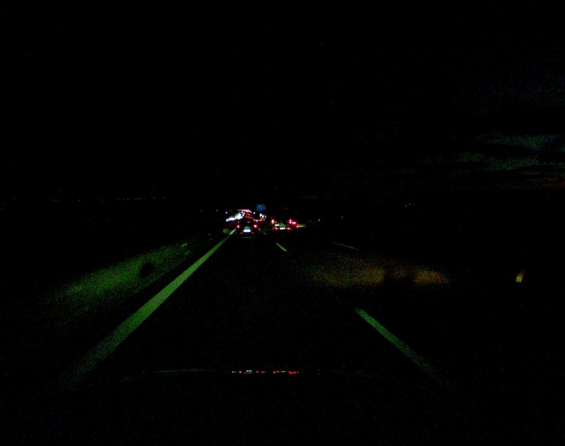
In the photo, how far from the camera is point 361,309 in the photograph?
668cm

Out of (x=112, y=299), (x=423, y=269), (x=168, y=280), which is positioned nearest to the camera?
(x=112, y=299)

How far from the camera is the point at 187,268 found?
11991 mm

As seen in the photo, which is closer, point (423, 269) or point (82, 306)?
point (82, 306)

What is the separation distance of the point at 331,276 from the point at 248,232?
22.1m

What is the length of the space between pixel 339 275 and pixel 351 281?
0.93 m

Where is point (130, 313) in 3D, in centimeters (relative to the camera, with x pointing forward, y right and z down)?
(622, -248, 146)

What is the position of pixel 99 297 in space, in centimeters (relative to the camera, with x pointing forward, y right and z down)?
(622, -300, 121)

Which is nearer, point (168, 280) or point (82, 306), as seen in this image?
point (82, 306)

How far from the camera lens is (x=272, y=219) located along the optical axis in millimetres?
39602

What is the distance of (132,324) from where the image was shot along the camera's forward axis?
18.4 ft

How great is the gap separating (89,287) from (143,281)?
265 cm

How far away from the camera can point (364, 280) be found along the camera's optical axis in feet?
32.3

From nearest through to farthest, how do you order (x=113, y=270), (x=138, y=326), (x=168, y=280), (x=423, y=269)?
(x=138, y=326)
(x=113, y=270)
(x=168, y=280)
(x=423, y=269)

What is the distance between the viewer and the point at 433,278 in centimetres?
990

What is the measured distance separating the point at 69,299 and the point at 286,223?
34.1 m

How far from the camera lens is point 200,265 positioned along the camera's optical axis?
41.9ft

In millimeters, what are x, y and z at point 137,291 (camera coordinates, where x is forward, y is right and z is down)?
(7962, -3018, 1421)

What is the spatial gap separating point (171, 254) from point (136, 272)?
13.7 feet

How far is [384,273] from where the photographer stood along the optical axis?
1095 centimetres

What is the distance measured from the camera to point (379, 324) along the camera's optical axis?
580 centimetres

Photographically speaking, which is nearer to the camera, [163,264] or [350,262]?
[163,264]

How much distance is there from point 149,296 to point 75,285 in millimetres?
2144
